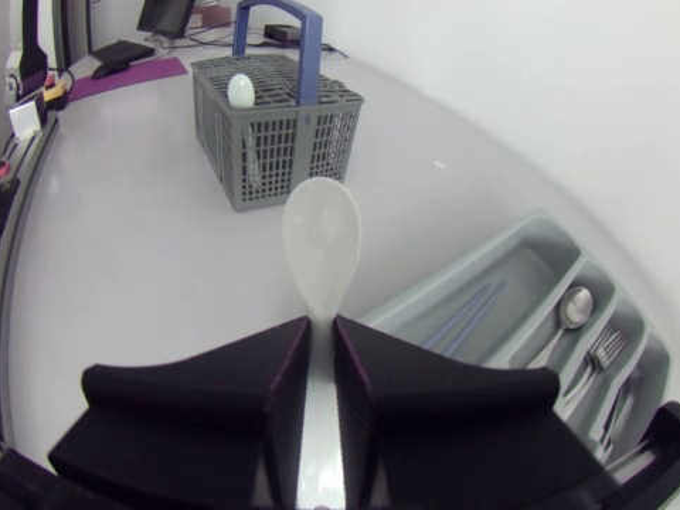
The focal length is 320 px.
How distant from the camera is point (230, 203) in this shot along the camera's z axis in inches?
13.49

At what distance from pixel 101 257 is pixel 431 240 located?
1.185ft

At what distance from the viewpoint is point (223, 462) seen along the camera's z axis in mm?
38

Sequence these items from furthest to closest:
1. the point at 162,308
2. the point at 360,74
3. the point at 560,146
the point at 360,74 > the point at 560,146 > the point at 162,308

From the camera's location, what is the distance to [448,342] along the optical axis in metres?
0.267

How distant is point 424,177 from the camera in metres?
0.459

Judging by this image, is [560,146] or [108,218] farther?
[560,146]

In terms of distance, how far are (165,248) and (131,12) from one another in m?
4.124

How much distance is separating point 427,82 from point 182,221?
0.745 m

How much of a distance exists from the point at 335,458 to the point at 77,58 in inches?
190.52

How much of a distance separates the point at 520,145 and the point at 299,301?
61.9cm

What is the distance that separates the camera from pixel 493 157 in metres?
0.574

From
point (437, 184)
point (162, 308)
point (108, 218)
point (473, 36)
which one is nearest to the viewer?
point (162, 308)

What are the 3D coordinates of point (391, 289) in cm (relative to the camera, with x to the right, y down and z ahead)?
(4.9, 3.3, 30.3)

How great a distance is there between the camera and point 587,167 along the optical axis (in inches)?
19.33

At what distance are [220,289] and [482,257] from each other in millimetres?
242

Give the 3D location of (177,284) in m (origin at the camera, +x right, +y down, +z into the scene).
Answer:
(-0.145, 0.027, 0.263)

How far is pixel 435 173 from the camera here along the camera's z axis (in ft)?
1.561

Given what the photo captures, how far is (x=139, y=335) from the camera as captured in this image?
0.221 metres

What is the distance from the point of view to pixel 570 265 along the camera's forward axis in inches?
12.41

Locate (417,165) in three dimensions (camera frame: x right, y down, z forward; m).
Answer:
(0.122, -0.140, 0.483)

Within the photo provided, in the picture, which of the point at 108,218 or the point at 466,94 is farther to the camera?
the point at 466,94

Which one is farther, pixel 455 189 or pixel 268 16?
pixel 268 16
